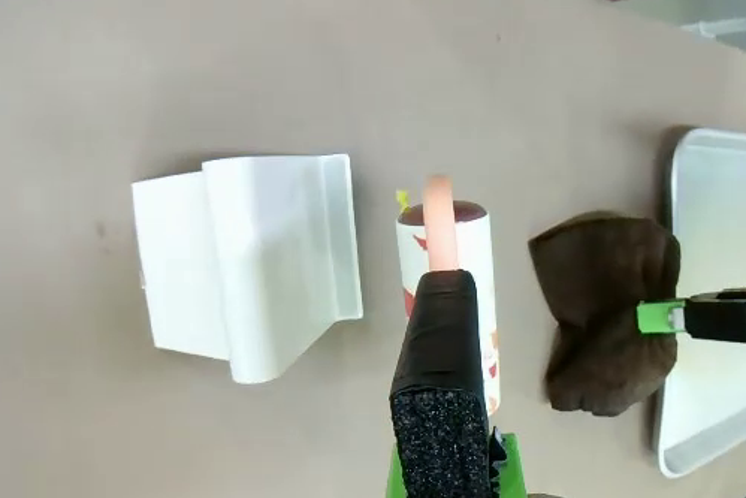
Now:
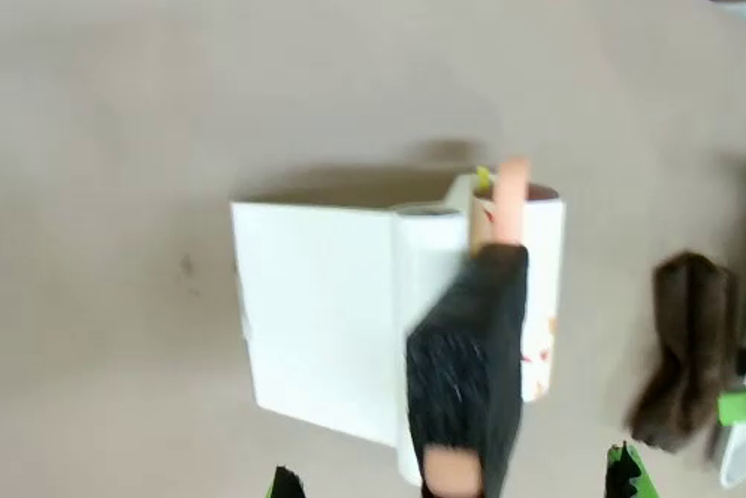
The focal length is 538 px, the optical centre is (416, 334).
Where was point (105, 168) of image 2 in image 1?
[45, 159]
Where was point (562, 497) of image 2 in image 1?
hidden
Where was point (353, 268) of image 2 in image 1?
[196, 211]
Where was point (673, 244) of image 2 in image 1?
[551, 217]
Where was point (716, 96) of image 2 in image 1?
[583, 78]
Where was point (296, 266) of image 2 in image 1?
[167, 220]
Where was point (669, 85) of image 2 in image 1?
[523, 72]
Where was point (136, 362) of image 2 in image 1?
[63, 304]
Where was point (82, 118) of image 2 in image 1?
[32, 126]
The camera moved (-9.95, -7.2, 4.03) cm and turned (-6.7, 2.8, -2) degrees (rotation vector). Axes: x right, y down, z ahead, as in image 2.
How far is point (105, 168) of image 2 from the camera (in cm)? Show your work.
Same point in image 1: (45, 159)
Lens distortion: too large to triangulate
Depth: about 19.4 cm
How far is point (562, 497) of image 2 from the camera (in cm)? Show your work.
Same point in image 1: hidden, so can't triangulate
Depth: about 41.9 cm
